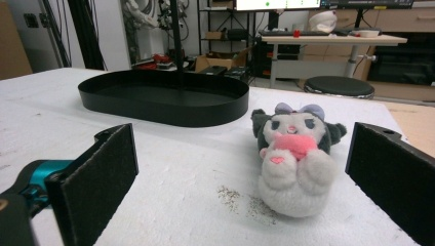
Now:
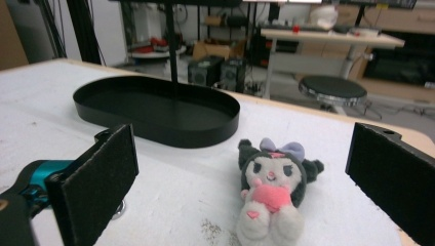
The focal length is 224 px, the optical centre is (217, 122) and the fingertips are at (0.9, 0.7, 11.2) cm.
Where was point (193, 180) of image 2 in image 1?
[205, 153]
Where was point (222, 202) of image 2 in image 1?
[238, 170]
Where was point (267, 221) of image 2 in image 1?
[294, 165]
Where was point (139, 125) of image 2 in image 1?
[145, 108]
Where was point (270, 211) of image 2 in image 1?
[296, 157]
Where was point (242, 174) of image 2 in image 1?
[259, 136]
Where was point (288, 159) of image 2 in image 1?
[309, 113]
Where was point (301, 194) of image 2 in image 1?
[326, 147]
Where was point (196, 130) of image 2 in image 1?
[205, 106]
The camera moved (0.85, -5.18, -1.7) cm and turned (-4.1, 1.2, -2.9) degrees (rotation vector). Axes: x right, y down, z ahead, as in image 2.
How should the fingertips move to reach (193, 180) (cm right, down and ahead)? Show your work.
In image 1: (205, 153)
Lens distortion: small
With the camera's turn undone = (205, 153) rotated by (4.1, -1.2, 2.9) degrees = (199, 136)
Parallax in y = 136 - 180 = -44 px
Pixels from centre = 136 - 122 = 14 px
Depth = (focal length · move down - pixels from centre · move ahead) / parallax = (224 · (-5.18) - 14 · (-1.7)) / (-44) = (-1160.32 - (-23.8)) / (-44) = -1136.52 / (-44) = 25.8 cm
Right of the camera = (x - centre x) · depth / focal length = (193 - 217) · 25.8 / 224 = -2.8 cm
Down from the camera = (y - centre y) · depth / focal length = (180 - 122) · 25.8 / 224 = 6.7 cm
Offset = (right, down, depth) - fingertips = (-2.8, 6.7, 25.8) - (0.9, 0.7, 11.2) = (-3.7, 6.0, 14.6) cm
Would closing now pinch that exact spot? no
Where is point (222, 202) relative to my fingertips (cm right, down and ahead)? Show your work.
In image 1: (238, 170)
Lens distortion: small
With the camera's turn undone = (238, 170) rotated by (4.1, -1.2, 2.9) degrees = (231, 154)
Parallax in y = 154 - 202 = -48 px
Pixels from centre = 154 - 122 = 32 px
Depth = (focal length · move down - pixels from centre · move ahead) / parallax = (224 · (-5.18) - 32 · (-1.7)) / (-48) = (-1160.32 - (-54.4)) / (-48) = -1105.92 / (-48) = 23.0 cm
Right of the camera = (x - centre x) · depth / focal length = (222 - 217) · 23.0 / 224 = 0.5 cm
Down from the camera = (y - centre y) · depth / focal length = (202 - 122) · 23.0 / 224 = 8.2 cm
Offset = (right, down, depth) - fingertips = (0.5, 8.2, 23.0) - (0.9, 0.7, 11.2) = (-0.4, 7.5, 11.8) cm
Would closing now pinch that exact spot? no
